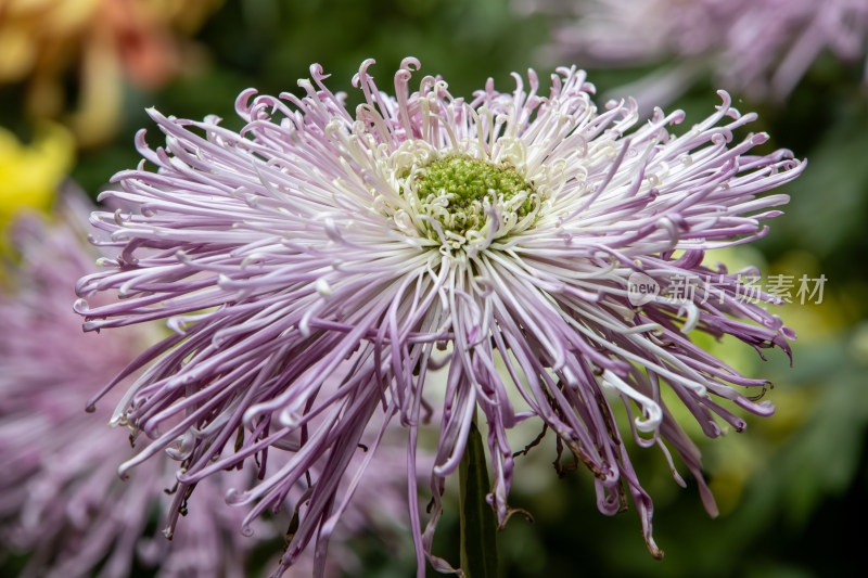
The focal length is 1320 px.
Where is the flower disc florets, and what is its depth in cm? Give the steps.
Pixel: (468, 200)
Opposite edges: (401, 195), (538, 204)
Apparent span = √((538 - 401)² + (204 - 195)²) = 137 px
Physical span ≈ 2.6 cm
Depth = focal length · physical span / apparent span = 1320 · 2.6 / 137 = 25.1 cm
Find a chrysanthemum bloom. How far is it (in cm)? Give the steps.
Pixel: (434, 281)
Opposite edges: (81, 308), (765, 232)
Apparent span = √((765 - 81)² + (308 - 232)²) = 688 px
Physical span ≈ 12.0 cm
Depth = focal length · physical span / apparent span = 1320 · 12.0 / 688 = 23.0 cm
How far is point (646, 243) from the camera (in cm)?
22.4
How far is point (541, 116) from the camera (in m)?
0.262
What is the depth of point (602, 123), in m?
0.257
